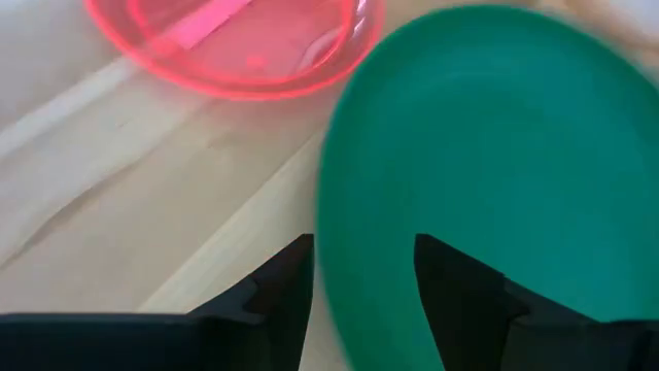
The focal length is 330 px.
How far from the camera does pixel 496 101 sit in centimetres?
20.7

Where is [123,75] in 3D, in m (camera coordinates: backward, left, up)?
(-0.161, 0.102, 0.055)

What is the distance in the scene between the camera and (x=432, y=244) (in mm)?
96

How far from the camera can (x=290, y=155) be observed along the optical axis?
0.172 meters

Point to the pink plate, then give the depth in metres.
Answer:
(238, 42), 0.178 metres

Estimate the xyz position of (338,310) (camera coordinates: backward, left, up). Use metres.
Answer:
(-0.152, -0.003, -0.056)

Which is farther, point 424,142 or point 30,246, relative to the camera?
point 424,142

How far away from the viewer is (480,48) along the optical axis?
0.208 meters

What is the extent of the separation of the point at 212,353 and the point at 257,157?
0.449 feet

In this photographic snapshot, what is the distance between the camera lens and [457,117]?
7.81 inches

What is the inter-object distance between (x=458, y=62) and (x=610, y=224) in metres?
0.137

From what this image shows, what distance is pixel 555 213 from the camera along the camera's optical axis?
7.86 inches

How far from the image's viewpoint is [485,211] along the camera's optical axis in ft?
0.618

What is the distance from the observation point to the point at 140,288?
0.457ft

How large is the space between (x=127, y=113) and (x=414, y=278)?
6.33 inches

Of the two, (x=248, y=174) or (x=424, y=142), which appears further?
(x=424, y=142)

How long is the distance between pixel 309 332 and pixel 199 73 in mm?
135

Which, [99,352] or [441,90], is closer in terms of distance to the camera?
[99,352]
